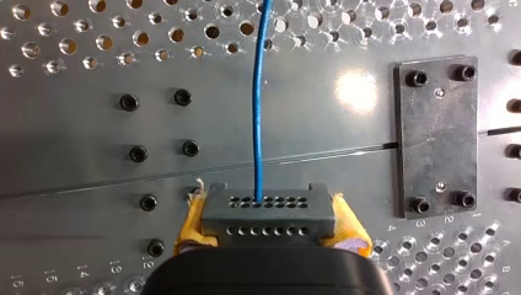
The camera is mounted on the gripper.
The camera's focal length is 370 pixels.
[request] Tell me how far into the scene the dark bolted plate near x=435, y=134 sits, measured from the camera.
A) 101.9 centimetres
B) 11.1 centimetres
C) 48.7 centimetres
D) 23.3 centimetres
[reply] D) 23.3 centimetres
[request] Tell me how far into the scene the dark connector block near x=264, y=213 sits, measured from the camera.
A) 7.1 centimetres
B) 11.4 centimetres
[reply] B) 11.4 centimetres
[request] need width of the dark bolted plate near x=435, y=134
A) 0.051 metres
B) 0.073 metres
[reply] A) 0.051 metres
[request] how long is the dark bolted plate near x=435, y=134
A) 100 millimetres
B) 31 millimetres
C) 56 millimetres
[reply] A) 100 millimetres
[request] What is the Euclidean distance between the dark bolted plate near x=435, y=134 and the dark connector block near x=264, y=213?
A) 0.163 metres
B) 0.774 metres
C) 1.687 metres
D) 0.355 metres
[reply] A) 0.163 metres
